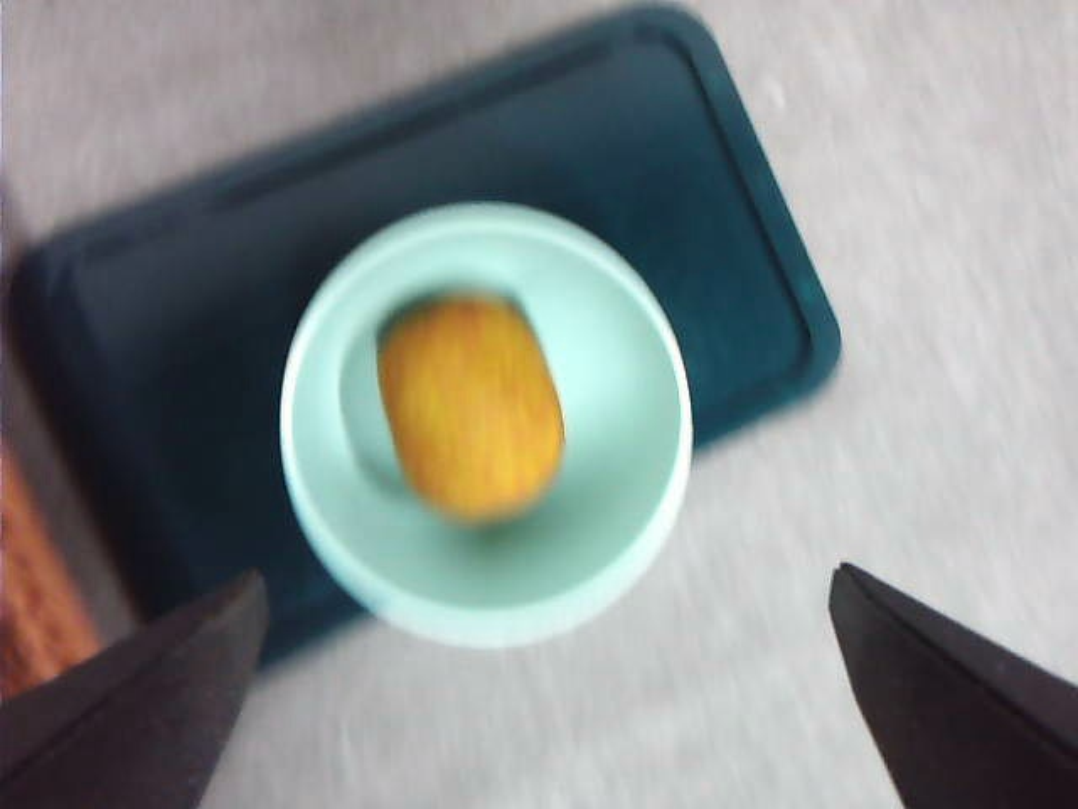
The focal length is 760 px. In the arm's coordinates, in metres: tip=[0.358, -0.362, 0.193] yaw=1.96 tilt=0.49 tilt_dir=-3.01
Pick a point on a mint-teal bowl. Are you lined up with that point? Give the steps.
Mint-teal bowl: pixel (507, 597)
Where the gripper would land: (499, 536)
Error right in the picture ≈ 0.001 m
Error up in the picture ≈ -0.017 m
Picture right, in the arm's axes = (cos(yaw), sin(yaw)) = (cos(1.96), sin(1.96)) = (-0.379, 0.925)
Picture up, in the arm's axes = (-sin(yaw), cos(yaw)) = (-0.925, -0.379)
Move = error right · picture right + error up · picture up = 0.001 · (-0.379, 0.925) + (-0.017) · (-0.925, -0.379) = (0.015, 0.007) m
New position = tip + move = (0.358, -0.362) + (0.015, 0.007) = (0.373, -0.355) m
Length of the move = √(0.015² + 0.007²) = 0.017 m
Lined up (within 0.02 m)? 0.017 < 0.02, so yes
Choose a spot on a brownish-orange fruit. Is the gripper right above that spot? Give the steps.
Brownish-orange fruit: pixel (469, 405)
Where the gripper would land: (499, 536)
Error right in the picture ≈ -0.013 m
Error up in the picture ≈ 0.043 m
Picture right, in the arm's axes = (cos(yaw), sin(yaw)) = (cos(1.96), sin(1.96)) = (-0.379, 0.925)
Picture up, in the arm's axes = (-sin(yaw), cos(yaw)) = (-0.925, -0.379)
Move = error right · picture right + error up · picture up = -0.013 · (-0.379, 0.925) + 0.043 · (-0.925, -0.379) = (-0.035, -0.028) m
New position = tip + move = (0.358, -0.362) + (-0.035, -0.028) = (0.323, -0.390) m
Length of the move = √((-0.035)² + (-0.028)²) = 0.045 m
Lined up (within 0.02 m)? 0.045 ≥ 0.02, so no
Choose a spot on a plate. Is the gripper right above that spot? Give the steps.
Plate: pixel (674, 203)
Where the gripper would land: (499, 536)
Error right in the picture ≈ 0.068 m
Error up in the picture ≈ 0.128 m
Picture right, in the arm's axes = (cos(yaw), sin(yaw)) = (cos(1.96), sin(1.96)) = (-0.379, 0.925)
Picture up, in the arm's axes = (-sin(yaw), cos(yaw)) = (-0.925, -0.379)
Move = error right · picture right + error up · picture up = 0.068 · (-0.379, 0.925) + 0.128 · (-0.925, -0.379) = (-0.144, 0.014) m
New position = tip + move = (0.358, -0.362) + (-0.144, 0.014) = (0.214, -0.348) m
Length of the move = √((-0.144)² + 0.014²) = 0.145 m
Lined up (within 0.02 m)? 0.145 ≥ 0.02, so no
